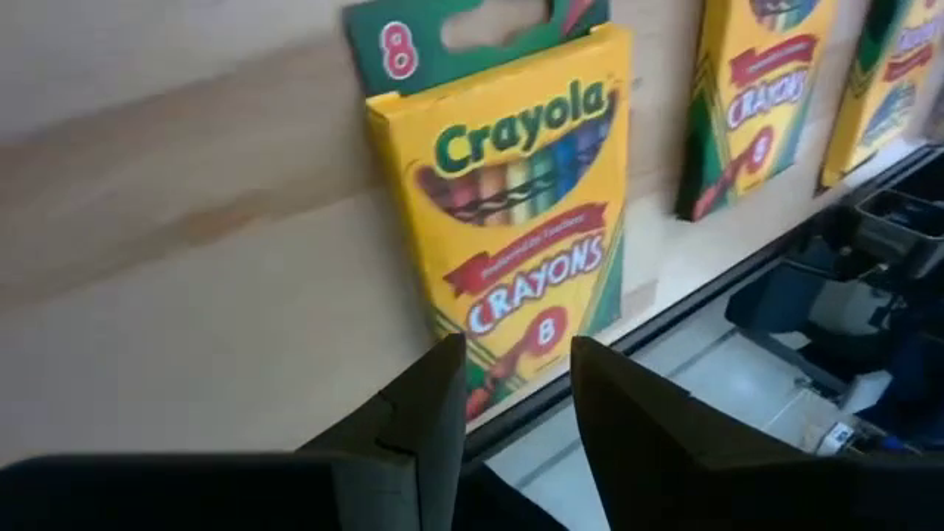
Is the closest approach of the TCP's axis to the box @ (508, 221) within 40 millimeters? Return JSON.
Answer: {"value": true}
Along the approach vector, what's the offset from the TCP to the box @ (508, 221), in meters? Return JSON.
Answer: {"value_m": 0.022}
